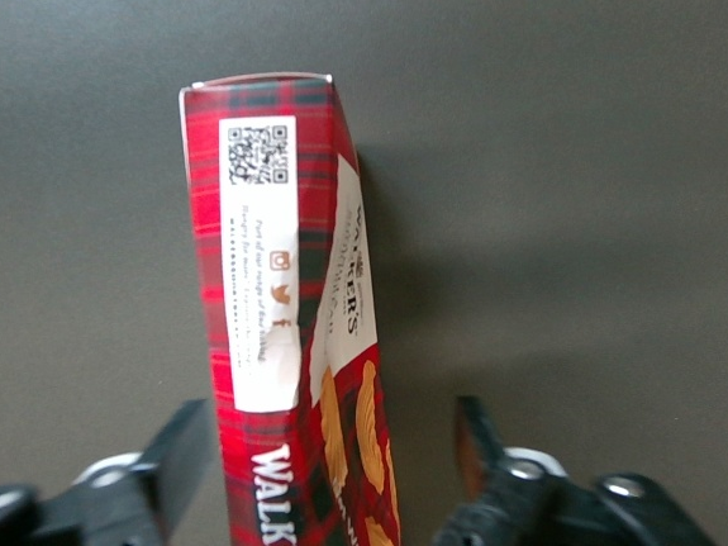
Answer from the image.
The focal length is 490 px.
Aligning the claw with the red cookie box at column 288, row 319 in the tool frame takes 0.6 cm left and 4.3 cm up.
